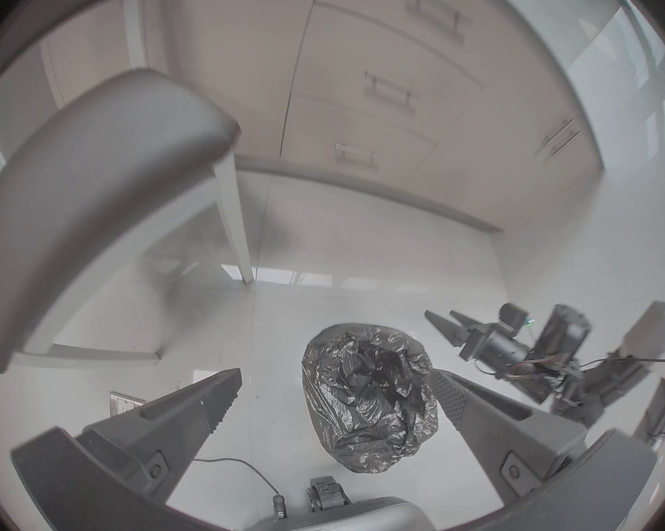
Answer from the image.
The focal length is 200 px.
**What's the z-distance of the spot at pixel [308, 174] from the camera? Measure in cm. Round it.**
approx. 75 centimetres

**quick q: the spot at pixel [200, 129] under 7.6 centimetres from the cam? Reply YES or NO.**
NO

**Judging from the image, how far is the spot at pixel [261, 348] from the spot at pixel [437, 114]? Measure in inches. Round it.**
approx. 31 inches

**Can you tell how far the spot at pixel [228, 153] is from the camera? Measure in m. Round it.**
approx. 0.16 metres

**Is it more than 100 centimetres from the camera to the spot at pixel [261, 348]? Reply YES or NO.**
NO

